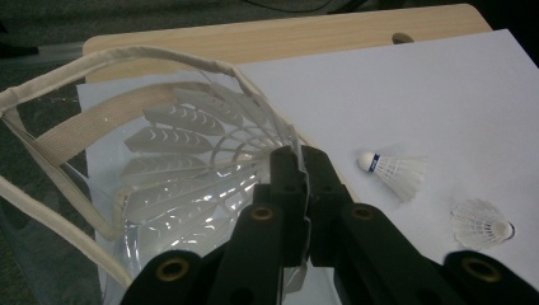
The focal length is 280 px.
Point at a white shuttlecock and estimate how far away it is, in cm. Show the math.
Position in the image: (482, 226)
Edge pixels: (454, 233), (502, 215)
Size in pixels = √((502 − 454)² + (233 − 215)²) = 51 px
Actual size ≈ 6.8 cm
Distance from the camera = focal length × actual size ÷ size in pixels = 280 × 6.8 ÷ 51 = 37.3 cm
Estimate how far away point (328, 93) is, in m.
0.422
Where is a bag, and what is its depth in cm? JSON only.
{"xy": [120, 159], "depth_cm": 32.4}
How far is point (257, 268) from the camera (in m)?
0.054
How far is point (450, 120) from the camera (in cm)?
45.0
